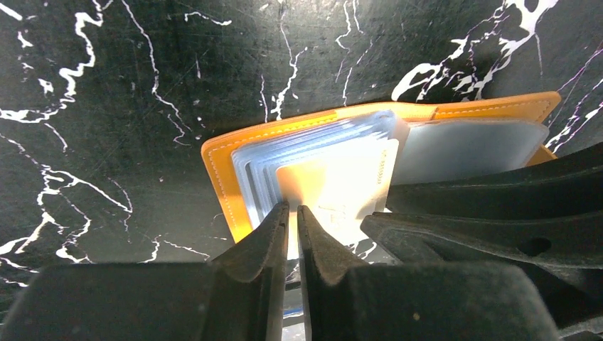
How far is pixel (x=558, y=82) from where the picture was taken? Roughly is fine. The camera is separated from pixel (x=558, y=82) by 16 centimeters.
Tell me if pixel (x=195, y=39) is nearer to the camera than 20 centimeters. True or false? true
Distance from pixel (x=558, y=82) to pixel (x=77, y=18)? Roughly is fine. The segment joining pixel (x=77, y=18) and pixel (x=558, y=82) has a length of 21 centimeters.
